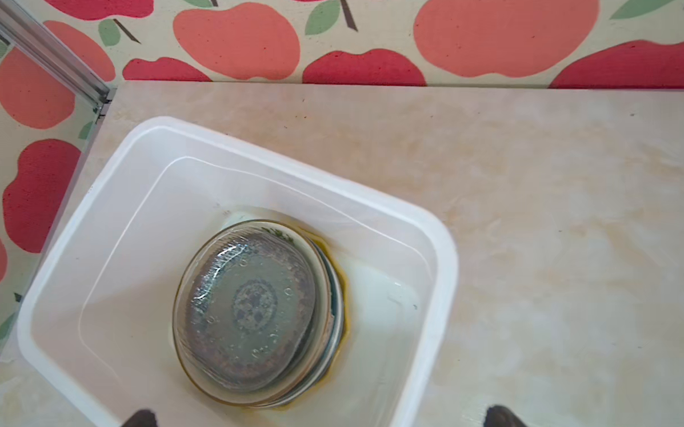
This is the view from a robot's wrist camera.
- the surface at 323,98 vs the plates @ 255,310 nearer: plates @ 255,310
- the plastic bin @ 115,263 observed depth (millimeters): 386
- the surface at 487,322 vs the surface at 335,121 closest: surface at 487,322
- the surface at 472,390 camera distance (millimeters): 392
